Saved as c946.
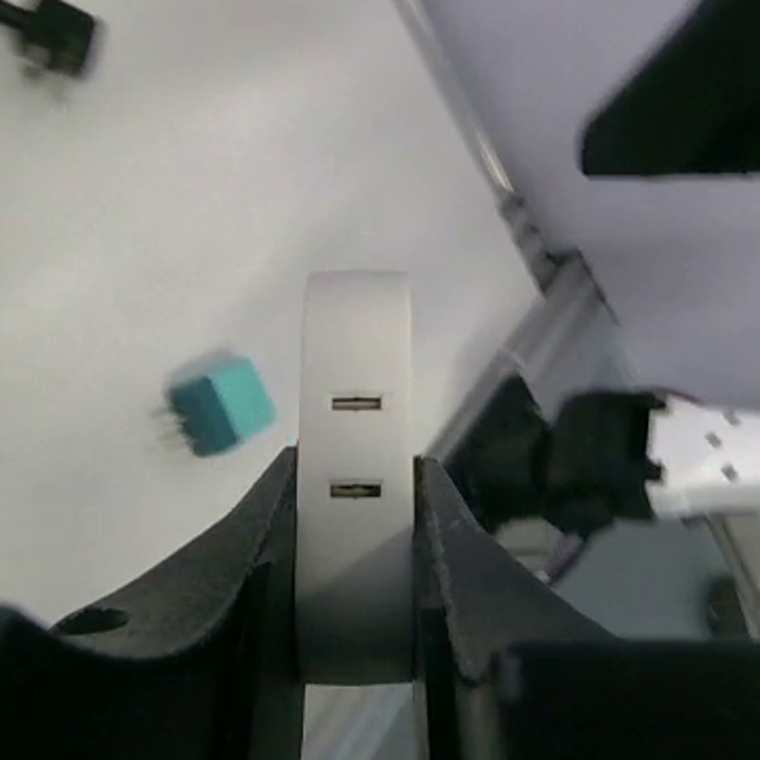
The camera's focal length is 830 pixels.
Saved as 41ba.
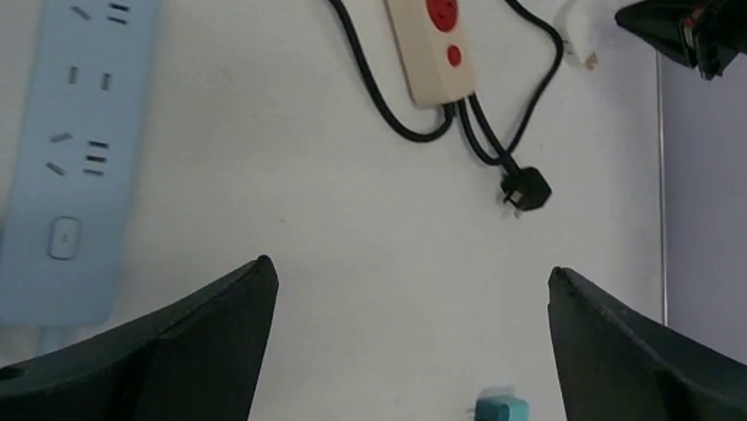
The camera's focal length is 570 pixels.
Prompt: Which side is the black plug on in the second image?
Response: right

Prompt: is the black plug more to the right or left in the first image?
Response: left

